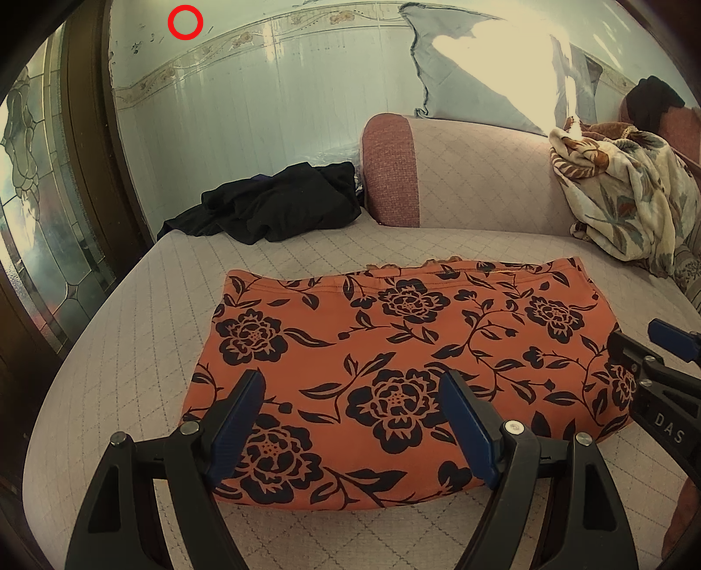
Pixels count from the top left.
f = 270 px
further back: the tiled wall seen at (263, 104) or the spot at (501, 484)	The tiled wall seen at (263, 104).
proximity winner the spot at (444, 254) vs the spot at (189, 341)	The spot at (189, 341).
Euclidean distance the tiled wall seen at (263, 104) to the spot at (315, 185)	45 cm.
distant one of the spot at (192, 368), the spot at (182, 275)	The spot at (182, 275).
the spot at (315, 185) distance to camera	44 cm.
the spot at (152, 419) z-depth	19 cm.
